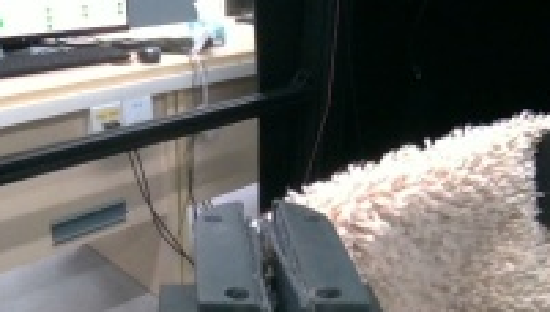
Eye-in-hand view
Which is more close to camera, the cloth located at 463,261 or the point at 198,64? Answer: The cloth located at 463,261
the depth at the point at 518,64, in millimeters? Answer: About 1294 mm
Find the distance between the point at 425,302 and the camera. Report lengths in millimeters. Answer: About 157 mm
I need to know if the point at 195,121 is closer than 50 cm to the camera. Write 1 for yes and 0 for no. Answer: 0
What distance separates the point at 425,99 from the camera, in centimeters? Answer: About 146.4 cm
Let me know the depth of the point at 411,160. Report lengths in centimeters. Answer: About 15.2 cm
